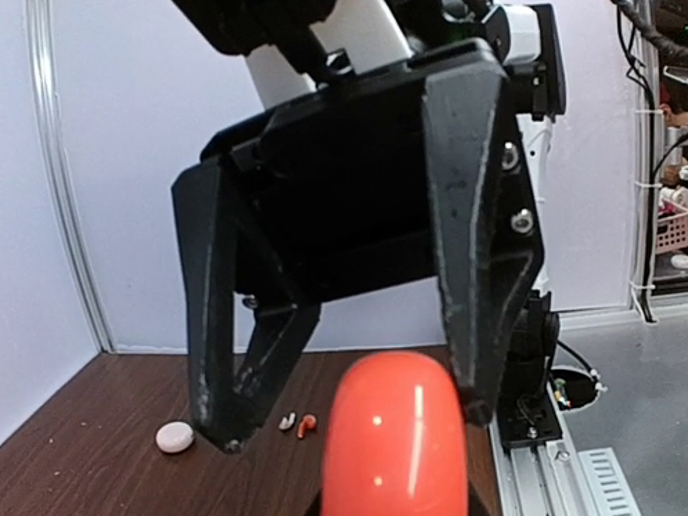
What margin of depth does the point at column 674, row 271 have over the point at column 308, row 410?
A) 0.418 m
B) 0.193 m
B
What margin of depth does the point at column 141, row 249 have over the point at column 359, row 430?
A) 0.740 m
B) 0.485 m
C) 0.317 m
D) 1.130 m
A
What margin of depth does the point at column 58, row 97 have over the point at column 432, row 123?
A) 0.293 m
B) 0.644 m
B
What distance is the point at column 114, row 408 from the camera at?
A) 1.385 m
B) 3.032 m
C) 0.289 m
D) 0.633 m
D
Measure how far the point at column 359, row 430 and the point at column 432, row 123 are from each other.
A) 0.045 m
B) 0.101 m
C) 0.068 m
C
